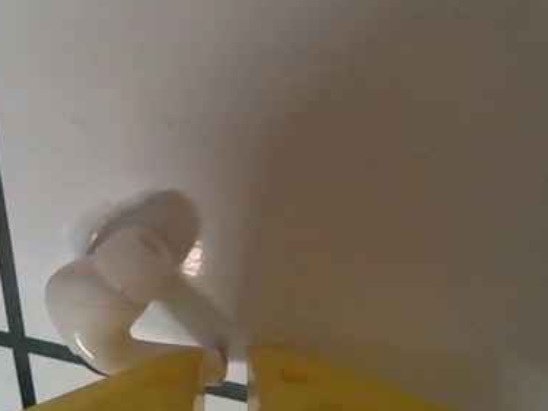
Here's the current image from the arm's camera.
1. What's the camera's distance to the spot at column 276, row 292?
95 mm
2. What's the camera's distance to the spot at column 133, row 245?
92 mm
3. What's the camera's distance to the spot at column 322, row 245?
89 mm
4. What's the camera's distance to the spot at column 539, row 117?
75 mm
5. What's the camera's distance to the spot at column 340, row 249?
89 mm
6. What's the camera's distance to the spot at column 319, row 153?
84 mm
